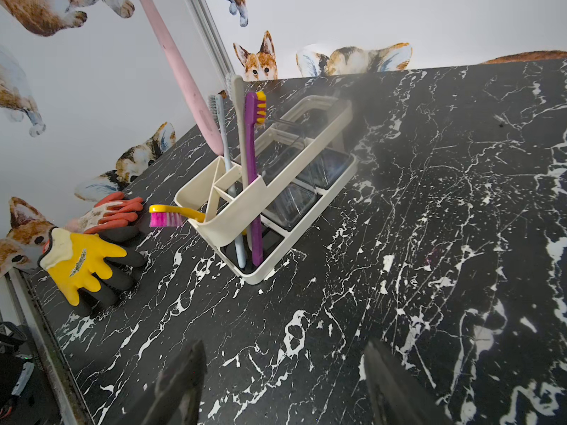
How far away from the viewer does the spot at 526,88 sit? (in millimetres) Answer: Maybe 352 mm.
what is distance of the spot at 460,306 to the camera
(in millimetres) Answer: Maybe 211 mm.
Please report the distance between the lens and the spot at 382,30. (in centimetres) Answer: The spot at 382,30 sits about 50.9 cm away.
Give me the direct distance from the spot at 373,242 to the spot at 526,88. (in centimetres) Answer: approx 33.5 cm
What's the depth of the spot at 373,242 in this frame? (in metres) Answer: Estimated at 0.276 m.
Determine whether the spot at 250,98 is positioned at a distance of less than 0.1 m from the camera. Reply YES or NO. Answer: NO.
